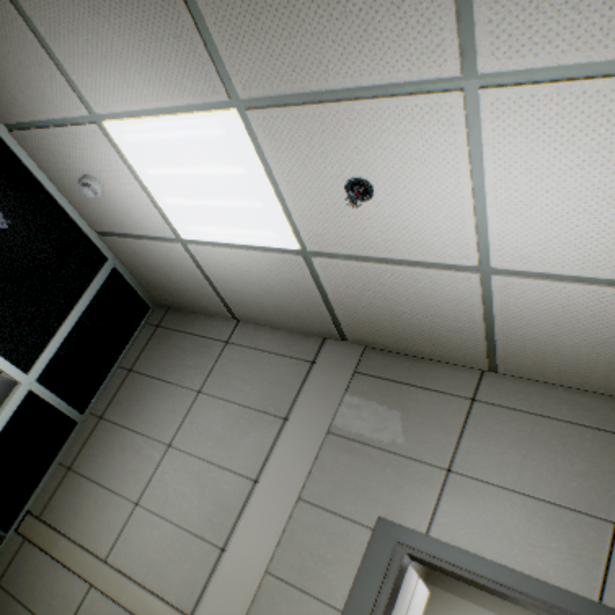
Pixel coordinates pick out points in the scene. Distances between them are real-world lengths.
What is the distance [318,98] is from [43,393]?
3.06 meters

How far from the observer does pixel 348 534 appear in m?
3.09

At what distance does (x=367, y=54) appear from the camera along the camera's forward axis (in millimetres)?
2020

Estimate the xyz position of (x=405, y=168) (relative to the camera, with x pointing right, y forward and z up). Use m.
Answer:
(0.40, 2.38, 0.58)

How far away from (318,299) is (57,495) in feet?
8.54

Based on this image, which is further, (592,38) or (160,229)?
(160,229)

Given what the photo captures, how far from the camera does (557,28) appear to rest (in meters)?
1.74

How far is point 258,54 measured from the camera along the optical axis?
7.16ft

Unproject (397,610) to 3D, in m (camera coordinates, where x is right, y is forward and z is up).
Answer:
(0.58, 3.43, -2.02)

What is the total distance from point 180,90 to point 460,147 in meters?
1.29

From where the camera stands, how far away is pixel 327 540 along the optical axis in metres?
3.09

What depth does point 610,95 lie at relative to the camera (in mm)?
1848

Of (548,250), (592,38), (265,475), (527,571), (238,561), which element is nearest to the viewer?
(592,38)

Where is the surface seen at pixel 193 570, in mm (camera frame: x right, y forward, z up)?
(-746, 3187, -1709)

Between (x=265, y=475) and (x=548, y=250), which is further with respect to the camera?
(x=265, y=475)

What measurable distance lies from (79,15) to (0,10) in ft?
1.70

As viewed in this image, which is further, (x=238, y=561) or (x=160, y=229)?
(x=160, y=229)

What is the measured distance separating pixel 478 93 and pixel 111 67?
1.69 m

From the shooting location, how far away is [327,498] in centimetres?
326

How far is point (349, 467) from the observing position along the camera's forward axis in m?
3.34

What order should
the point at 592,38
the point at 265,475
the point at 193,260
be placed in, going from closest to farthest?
the point at 592,38 → the point at 265,475 → the point at 193,260

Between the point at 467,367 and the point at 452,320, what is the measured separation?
53 cm

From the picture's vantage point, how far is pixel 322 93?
224 centimetres
